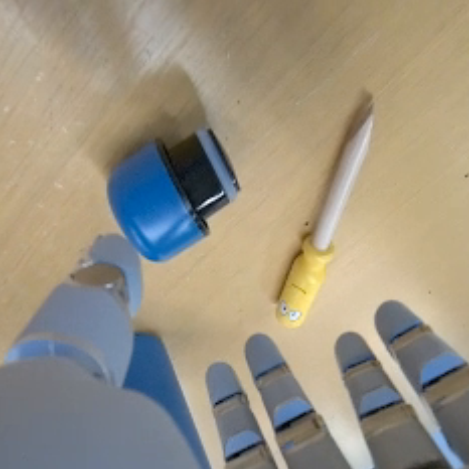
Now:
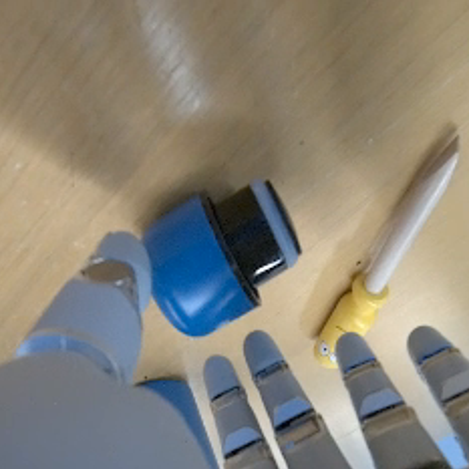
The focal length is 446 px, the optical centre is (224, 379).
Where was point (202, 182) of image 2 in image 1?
[157, 128]
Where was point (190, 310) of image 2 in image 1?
[151, 238]
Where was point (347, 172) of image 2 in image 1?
[282, 131]
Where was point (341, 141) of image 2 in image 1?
[273, 102]
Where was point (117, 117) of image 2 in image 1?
[85, 70]
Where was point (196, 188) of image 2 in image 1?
[152, 134]
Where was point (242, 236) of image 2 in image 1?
[191, 174]
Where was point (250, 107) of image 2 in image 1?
[192, 67]
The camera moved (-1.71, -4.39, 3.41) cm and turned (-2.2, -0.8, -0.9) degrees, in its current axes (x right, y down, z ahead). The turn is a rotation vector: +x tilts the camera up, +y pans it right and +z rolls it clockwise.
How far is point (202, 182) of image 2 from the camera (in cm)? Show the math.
Match in image 1: (157, 128)
Lens distortion: small, but non-square pixels can throw off triangulation
Estimated depth ≈ 16.2 cm
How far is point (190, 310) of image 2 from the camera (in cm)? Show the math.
Match in image 1: (151, 238)
Lens distortion: small, but non-square pixels can throw off triangulation
Estimated depth ≈ 15.7 cm
